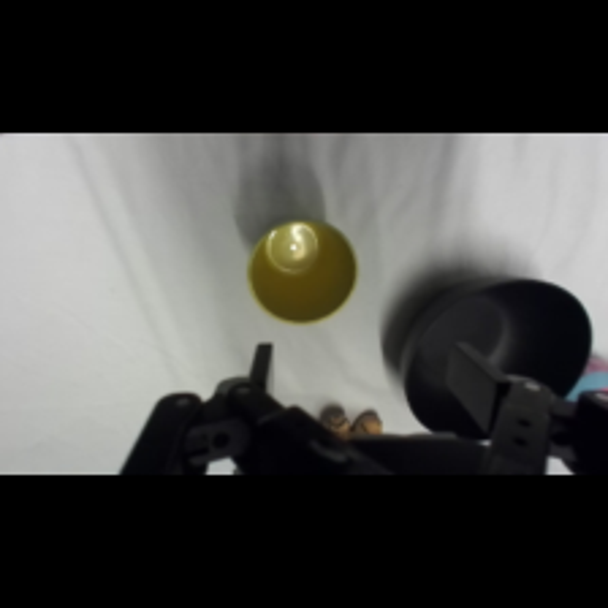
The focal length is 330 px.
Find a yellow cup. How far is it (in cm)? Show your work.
Location: (299, 270)
Endpoints: (251, 272), (356, 272)
Span in the image = 356 - 251 = 105 px
True span ≈ 8.9 cm
Depth = focal length × true span / span in the image = 330 × 8.9 / 105 = 28.0 cm
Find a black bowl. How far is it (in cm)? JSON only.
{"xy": [536, 329], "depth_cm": 33.5}
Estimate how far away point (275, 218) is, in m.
0.293
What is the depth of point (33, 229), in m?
0.280
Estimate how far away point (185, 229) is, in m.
0.290
